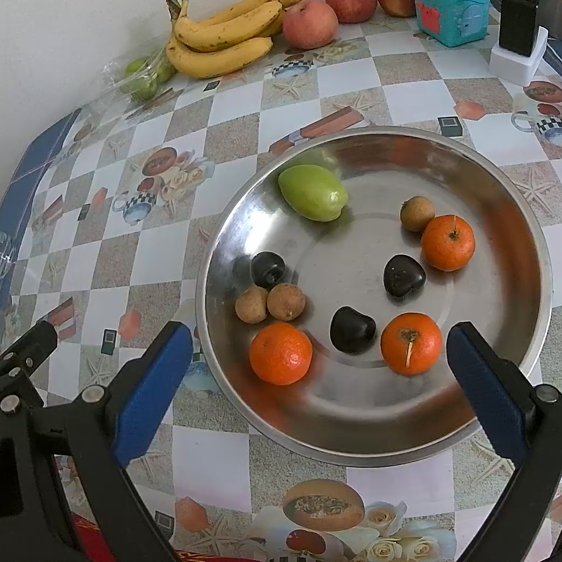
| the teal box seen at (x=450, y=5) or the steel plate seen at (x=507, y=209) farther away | The teal box. |
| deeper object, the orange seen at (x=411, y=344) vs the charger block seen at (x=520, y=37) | The charger block. |
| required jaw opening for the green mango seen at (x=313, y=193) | 5.5 cm. |
